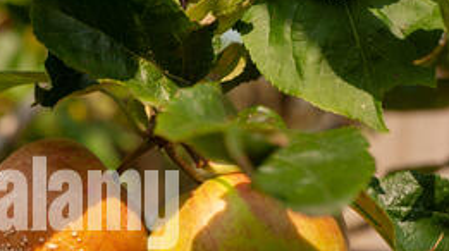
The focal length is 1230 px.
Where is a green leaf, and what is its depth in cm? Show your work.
Location: (343, 45)
Edges: (245, 35), (429, 52)
Apparent span = √((429 − 245)² + (52 − 35)²) = 185 px
Real span ≈ 6.3 cm
Depth = focal length × real span / apparent span = 1230 × 6.3 / 185 = 41.9 cm
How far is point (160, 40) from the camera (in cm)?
41.1
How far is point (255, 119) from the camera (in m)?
0.38
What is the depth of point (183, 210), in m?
0.43
